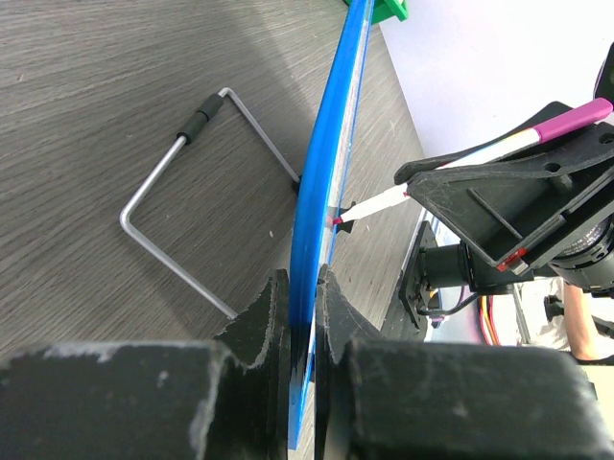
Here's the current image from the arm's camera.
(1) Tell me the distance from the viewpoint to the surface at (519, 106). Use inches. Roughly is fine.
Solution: About 26 in from the camera.
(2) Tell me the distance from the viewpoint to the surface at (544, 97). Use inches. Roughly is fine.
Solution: About 25 in from the camera.
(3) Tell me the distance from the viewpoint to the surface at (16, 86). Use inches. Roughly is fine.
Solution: About 7 in from the camera.
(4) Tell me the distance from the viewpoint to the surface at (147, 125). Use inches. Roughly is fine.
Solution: About 9 in from the camera.
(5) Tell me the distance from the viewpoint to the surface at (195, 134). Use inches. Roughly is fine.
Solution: About 10 in from the camera.
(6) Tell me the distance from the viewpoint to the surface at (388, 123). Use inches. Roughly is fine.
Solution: About 23 in from the camera.
